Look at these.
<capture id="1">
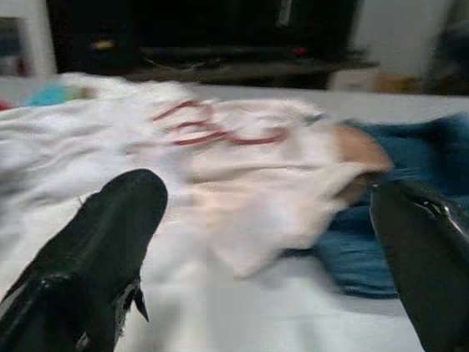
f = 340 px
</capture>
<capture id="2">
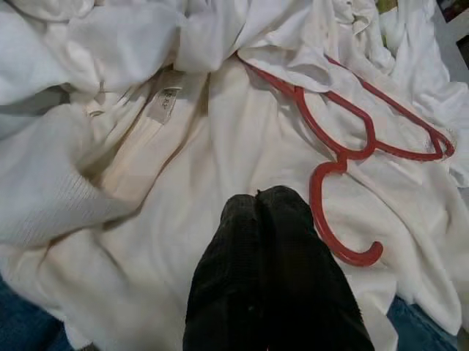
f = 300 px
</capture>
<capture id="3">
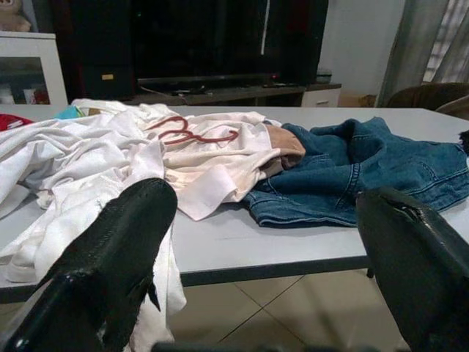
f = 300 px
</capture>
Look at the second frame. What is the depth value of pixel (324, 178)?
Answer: 194 millimeters
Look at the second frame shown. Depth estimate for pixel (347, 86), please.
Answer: 273 millimeters
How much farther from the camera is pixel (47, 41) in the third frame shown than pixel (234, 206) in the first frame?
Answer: 864 millimeters
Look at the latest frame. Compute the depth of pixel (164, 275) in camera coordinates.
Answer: 247 millimeters
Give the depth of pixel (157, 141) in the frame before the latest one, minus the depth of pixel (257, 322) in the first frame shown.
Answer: -45 millimeters
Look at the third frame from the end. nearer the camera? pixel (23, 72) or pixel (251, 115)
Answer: pixel (251, 115)
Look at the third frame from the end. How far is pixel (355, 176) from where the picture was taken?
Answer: 304 millimeters
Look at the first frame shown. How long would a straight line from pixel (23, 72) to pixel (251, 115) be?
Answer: 1132 millimeters
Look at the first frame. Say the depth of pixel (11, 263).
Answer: 215 millimeters
